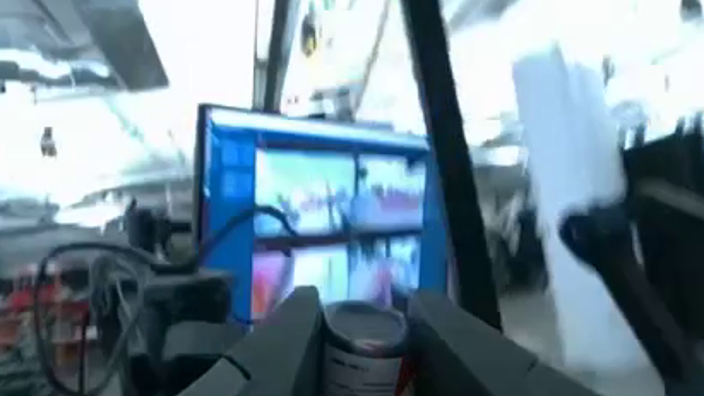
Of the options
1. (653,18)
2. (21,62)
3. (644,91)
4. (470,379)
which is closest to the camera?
(470,379)

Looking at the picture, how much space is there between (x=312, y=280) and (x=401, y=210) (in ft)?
0.901

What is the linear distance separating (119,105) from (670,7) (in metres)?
3.760

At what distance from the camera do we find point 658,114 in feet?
14.570

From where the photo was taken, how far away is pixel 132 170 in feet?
13.778

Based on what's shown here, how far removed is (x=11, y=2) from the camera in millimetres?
3026

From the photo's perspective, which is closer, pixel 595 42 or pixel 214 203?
pixel 214 203

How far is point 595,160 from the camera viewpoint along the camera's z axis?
12.292 feet

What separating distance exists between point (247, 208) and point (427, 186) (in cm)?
49.1

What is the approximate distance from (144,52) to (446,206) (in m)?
3.316

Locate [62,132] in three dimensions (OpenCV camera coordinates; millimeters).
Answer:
(-2098, -471, 3876)

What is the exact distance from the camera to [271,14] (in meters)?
2.386

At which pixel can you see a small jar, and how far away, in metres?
[362,388], 0.095 metres

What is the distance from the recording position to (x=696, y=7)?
380.7 centimetres

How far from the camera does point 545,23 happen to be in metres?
3.849

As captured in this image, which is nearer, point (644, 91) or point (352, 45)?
point (352, 45)

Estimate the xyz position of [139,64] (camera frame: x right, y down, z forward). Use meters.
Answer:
(-1.388, -0.870, 3.544)

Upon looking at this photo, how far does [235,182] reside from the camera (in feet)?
2.823
